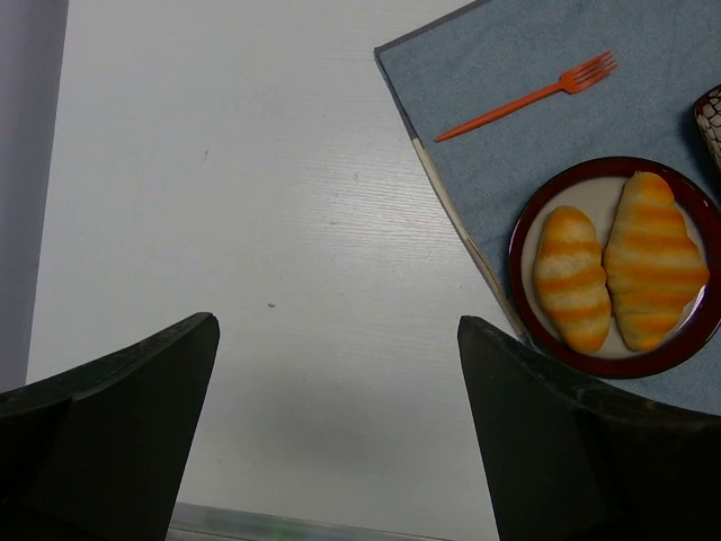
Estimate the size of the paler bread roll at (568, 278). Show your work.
Real span ≈ 13.0 cm
Endpoints: (557, 208), (581, 351)
Apparent span = √((581 - 557)² + (351 - 208)²) = 145 px
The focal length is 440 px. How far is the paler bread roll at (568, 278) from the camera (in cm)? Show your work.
Distance from the camera = focal length · real span / apparent span = 440 · 13.0 / 145 = 39.4 cm
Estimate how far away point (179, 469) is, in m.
0.121
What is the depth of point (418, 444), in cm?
43.2
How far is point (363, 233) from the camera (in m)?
0.441
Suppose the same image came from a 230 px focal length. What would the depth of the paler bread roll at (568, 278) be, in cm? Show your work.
Distance from the camera = focal length · real span / apparent span = 230 · 13.0 / 145 = 20.6 cm
